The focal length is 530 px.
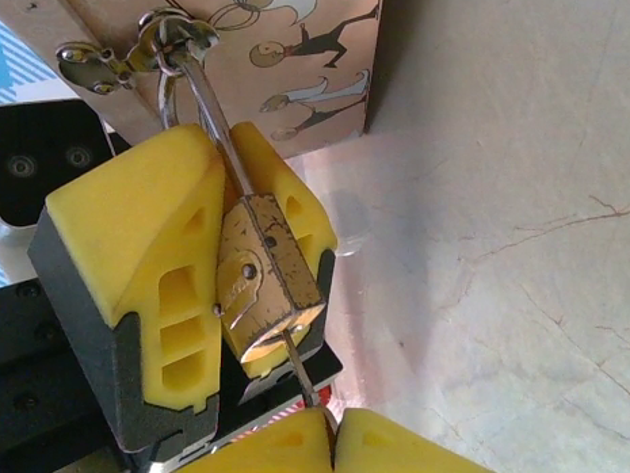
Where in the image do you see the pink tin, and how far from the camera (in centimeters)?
(233, 7), 12.6 centimeters

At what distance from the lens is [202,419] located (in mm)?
132

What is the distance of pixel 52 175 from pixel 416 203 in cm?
12.8

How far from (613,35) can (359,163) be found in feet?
0.54

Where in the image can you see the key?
(302, 370)

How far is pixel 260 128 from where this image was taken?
19.3 centimetres

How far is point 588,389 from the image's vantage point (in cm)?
13.0

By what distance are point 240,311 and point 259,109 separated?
0.298 ft

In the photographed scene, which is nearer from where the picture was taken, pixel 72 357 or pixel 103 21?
pixel 103 21

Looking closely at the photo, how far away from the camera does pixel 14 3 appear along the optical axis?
0.10 meters

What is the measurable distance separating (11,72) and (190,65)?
616 mm

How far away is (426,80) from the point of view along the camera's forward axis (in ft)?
0.56

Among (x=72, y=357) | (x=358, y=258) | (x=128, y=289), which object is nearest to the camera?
(x=128, y=289)

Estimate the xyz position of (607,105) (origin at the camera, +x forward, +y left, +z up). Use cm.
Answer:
(10.1, -5.7, 2.5)

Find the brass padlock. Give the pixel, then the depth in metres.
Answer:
(264,266), 0.102 metres

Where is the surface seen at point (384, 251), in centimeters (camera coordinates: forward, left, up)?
(25.8, -3.3, -0.7)

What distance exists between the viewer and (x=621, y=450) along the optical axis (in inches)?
4.85

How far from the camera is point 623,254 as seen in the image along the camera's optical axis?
10.7cm

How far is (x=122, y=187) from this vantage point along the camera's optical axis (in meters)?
0.11

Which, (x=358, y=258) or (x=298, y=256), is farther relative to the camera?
(x=358, y=258)
